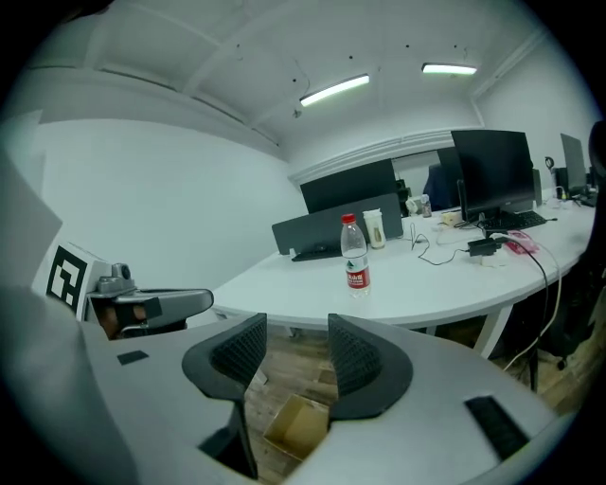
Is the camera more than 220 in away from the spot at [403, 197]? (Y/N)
N
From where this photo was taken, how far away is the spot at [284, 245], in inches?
about 40.1 in
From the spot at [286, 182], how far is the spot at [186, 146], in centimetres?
about 219.1 cm
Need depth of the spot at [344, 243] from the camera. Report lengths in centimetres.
about 35.0 cm
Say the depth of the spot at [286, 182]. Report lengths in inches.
about 123.6 in
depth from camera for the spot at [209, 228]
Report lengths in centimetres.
about 139.1 cm
